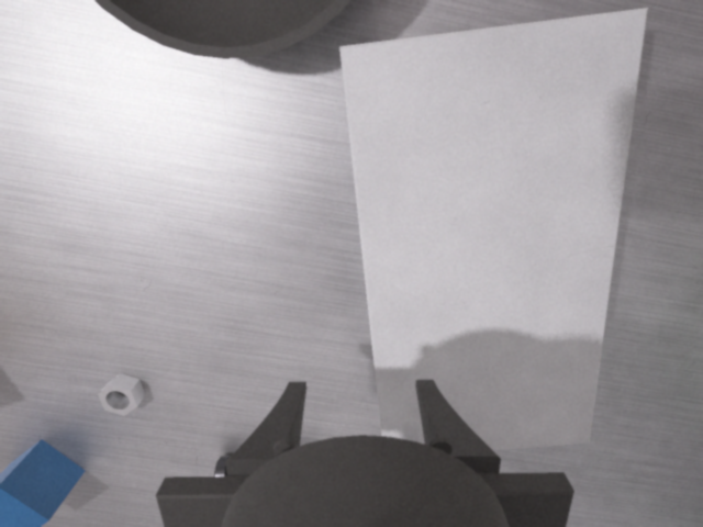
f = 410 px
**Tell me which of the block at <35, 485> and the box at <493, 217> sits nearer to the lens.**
box

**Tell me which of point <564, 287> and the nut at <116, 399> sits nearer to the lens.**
point <564, 287>

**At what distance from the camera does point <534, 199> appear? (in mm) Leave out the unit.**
134

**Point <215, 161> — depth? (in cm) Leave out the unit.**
15.9

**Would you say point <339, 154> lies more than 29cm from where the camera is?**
no

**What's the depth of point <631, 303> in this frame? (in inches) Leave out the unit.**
7.1

